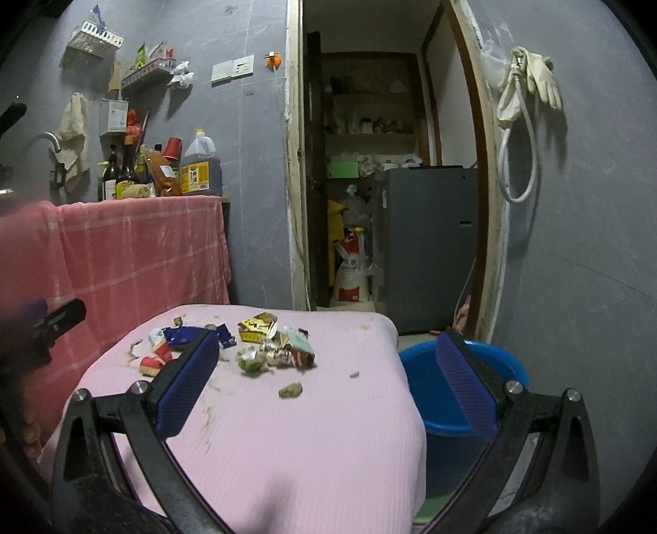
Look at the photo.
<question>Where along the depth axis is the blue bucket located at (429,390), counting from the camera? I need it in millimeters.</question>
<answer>484 millimeters.</answer>
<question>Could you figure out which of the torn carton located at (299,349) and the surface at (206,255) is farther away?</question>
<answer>The surface at (206,255).</answer>
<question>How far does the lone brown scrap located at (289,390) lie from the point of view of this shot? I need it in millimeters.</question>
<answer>240 millimeters.</answer>
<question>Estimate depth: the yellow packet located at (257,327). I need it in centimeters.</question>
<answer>38.8 centimeters.</answer>
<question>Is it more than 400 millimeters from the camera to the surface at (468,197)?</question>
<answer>Yes.</answer>
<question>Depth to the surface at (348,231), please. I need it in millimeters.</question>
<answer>1822 millimeters.</answer>
